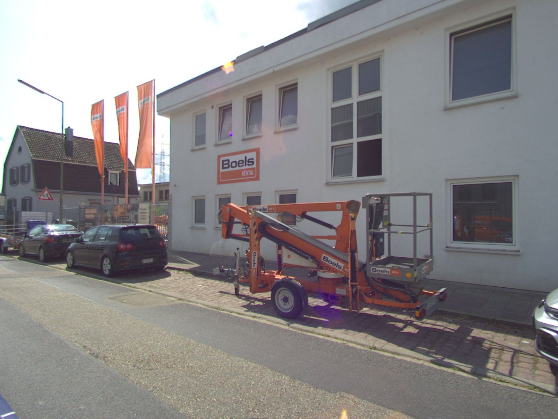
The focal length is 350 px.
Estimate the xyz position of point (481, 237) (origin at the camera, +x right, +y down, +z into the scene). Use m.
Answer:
(3.89, 0.53, 6.97)

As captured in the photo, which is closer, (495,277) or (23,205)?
(495,277)

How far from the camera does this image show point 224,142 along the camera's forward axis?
1174 cm

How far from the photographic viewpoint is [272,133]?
10.4 metres

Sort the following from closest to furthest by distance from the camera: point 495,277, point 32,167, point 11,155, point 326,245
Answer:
1. point 326,245
2. point 495,277
3. point 32,167
4. point 11,155

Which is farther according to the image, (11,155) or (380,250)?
(11,155)

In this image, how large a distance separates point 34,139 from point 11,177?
5.34m

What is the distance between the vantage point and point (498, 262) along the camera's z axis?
22.3 ft

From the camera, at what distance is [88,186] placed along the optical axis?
33944 mm

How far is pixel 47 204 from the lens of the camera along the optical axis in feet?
102

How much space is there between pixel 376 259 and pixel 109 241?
22.6 feet

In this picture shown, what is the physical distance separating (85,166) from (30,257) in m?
24.9

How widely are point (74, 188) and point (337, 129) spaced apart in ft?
105

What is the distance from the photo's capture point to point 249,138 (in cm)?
1099

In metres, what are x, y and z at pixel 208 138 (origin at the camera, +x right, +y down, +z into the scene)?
(-2.52, -2.45, 12.27)

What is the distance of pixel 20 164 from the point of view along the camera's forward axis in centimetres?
3247

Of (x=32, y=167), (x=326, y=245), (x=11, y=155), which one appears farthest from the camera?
(x=11, y=155)

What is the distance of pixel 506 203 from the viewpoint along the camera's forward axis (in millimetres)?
6845

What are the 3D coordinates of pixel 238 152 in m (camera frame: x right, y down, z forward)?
(-1.35, -1.82, 11.30)

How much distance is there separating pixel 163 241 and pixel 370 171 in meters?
5.98

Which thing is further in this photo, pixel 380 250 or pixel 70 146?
pixel 70 146

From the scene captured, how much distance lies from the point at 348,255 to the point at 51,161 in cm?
3503

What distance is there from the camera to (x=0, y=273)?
861 centimetres
